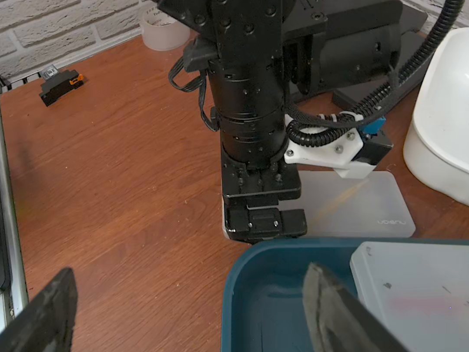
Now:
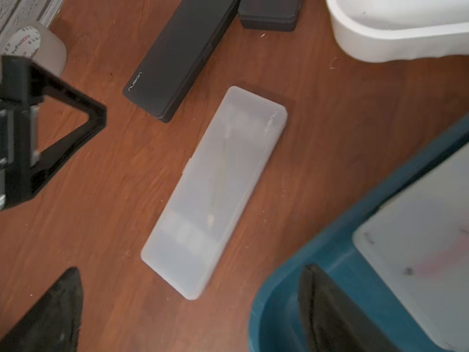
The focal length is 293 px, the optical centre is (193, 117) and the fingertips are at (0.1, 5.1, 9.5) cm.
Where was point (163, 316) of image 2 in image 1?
[154, 247]
